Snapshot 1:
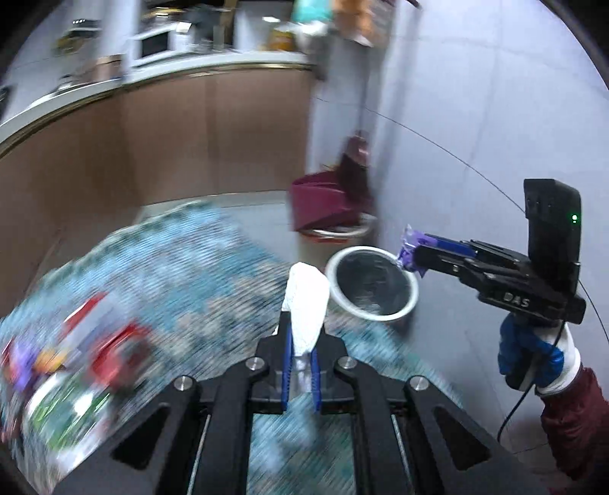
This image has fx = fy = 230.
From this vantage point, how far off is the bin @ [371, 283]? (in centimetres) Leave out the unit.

71

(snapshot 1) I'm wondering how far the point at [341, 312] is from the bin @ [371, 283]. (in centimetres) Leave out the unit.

48

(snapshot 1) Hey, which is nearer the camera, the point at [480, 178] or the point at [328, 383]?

point at [328, 383]

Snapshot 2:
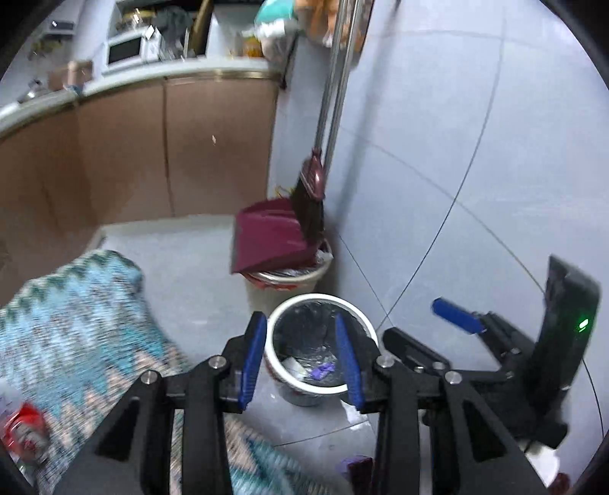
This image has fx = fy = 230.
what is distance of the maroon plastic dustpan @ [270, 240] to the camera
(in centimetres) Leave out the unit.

64

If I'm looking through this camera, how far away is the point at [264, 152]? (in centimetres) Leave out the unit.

91

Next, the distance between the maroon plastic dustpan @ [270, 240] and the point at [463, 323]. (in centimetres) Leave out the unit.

53

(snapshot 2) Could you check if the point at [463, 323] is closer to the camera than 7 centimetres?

No

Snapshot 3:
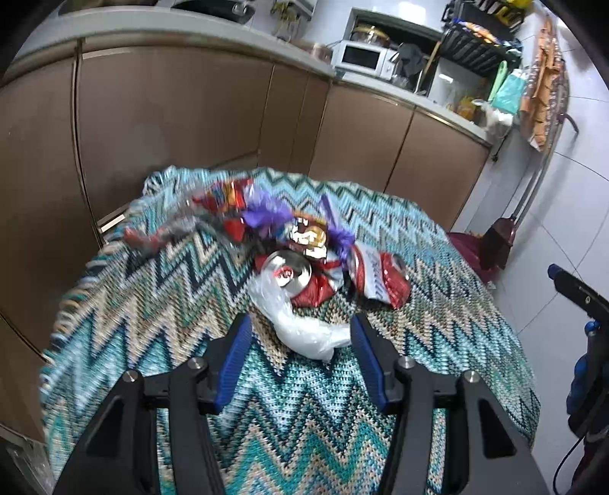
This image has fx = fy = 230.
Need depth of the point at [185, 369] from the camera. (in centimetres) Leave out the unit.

7

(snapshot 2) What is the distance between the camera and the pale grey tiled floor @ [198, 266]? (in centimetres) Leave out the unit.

91

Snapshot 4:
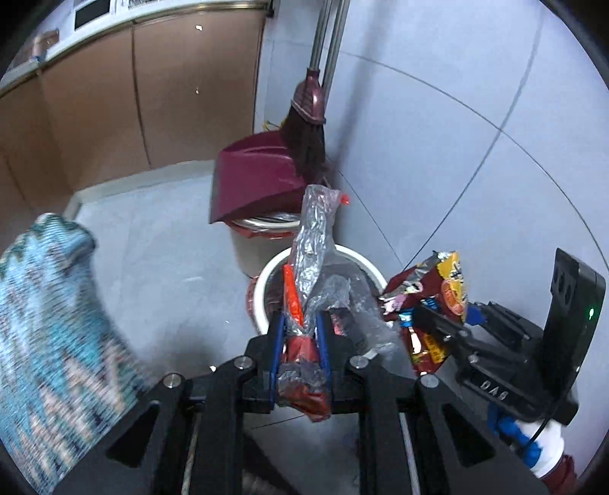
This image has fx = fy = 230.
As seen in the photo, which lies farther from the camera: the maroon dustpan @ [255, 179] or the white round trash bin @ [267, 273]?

maroon dustpan

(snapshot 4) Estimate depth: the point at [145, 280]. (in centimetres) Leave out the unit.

61

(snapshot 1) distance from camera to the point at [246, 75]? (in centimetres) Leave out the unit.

74

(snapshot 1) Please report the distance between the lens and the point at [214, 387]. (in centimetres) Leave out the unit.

6

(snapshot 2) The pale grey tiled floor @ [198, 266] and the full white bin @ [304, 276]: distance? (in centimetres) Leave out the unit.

55

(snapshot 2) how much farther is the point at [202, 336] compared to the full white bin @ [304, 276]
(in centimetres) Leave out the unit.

11

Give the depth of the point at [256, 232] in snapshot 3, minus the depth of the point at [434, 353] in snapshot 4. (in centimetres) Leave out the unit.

10

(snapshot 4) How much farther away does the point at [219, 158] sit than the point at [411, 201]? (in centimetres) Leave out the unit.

18

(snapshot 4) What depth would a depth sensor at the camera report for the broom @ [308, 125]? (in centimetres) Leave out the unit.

35

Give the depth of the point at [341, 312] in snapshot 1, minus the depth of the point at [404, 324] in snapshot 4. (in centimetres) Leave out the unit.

10

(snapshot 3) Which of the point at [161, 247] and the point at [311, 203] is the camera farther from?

point at [311, 203]

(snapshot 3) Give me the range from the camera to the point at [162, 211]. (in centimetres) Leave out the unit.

29

